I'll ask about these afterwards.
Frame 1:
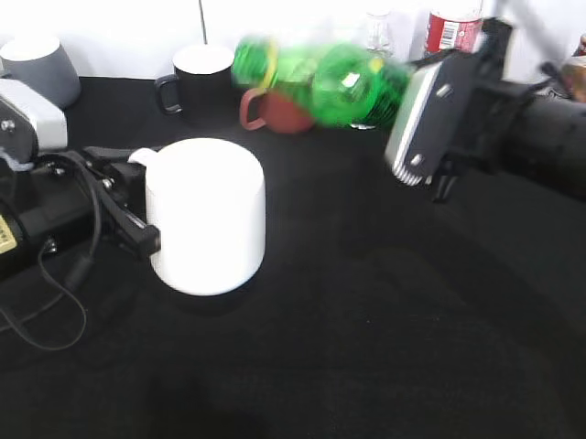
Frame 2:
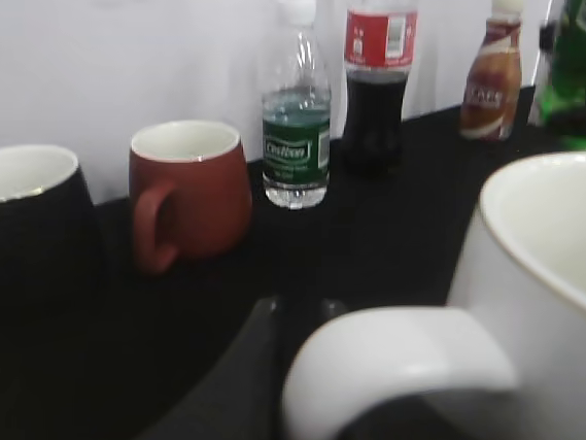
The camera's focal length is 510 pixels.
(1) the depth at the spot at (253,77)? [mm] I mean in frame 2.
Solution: about 504 mm
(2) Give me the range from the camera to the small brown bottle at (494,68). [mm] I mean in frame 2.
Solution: about 507 mm
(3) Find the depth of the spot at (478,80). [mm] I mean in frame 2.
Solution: about 521 mm
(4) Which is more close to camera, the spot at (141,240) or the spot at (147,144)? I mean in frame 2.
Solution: the spot at (141,240)
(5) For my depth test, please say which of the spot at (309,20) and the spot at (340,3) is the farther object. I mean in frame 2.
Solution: the spot at (340,3)
